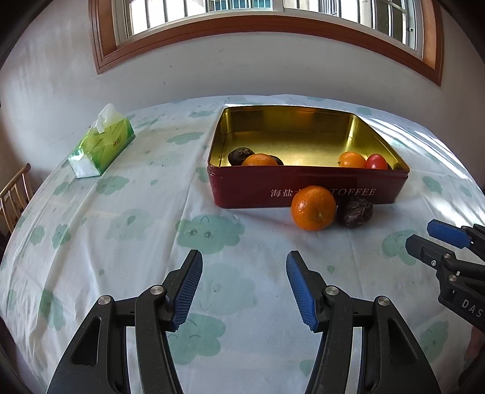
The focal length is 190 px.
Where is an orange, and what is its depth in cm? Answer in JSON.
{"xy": [314, 205], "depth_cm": 14.7}
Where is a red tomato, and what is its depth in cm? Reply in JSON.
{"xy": [376, 161], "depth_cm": 17.0}
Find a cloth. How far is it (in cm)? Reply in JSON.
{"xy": [88, 238], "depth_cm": 17.0}
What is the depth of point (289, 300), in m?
0.126
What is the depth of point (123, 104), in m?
0.605
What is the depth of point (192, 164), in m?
0.252
